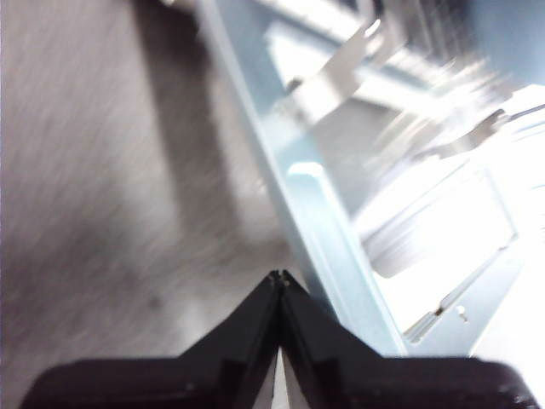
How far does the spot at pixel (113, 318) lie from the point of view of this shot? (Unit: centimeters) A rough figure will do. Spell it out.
fourteen centimetres

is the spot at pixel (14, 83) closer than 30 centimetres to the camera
yes

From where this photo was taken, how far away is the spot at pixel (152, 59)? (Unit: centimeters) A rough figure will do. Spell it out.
nineteen centimetres

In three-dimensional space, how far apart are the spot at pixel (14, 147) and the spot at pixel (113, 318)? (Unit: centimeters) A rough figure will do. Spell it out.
seven centimetres

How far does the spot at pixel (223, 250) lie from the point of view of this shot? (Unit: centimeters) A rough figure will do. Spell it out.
nineteen centimetres

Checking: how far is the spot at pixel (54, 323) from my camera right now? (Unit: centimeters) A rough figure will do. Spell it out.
thirteen centimetres

